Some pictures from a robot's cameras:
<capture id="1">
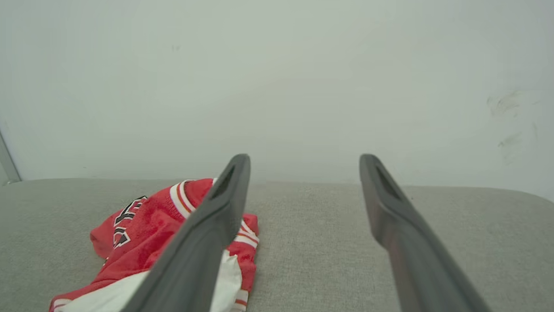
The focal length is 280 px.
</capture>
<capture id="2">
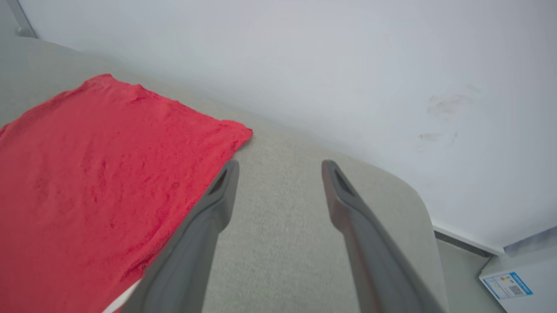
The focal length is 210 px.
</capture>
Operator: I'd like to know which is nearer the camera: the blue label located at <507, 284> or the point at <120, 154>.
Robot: point at <120, 154>
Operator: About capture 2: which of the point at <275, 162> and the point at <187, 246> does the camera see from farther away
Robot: point at <275, 162>
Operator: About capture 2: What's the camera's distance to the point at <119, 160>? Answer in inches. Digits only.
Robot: 12.1
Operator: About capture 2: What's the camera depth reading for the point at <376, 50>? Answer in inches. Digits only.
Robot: 17.6
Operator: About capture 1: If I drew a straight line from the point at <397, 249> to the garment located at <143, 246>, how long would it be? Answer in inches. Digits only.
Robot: 10.8
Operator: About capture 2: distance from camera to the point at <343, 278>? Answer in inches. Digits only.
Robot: 10.9
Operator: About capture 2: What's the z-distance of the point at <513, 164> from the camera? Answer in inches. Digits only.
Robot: 20.0
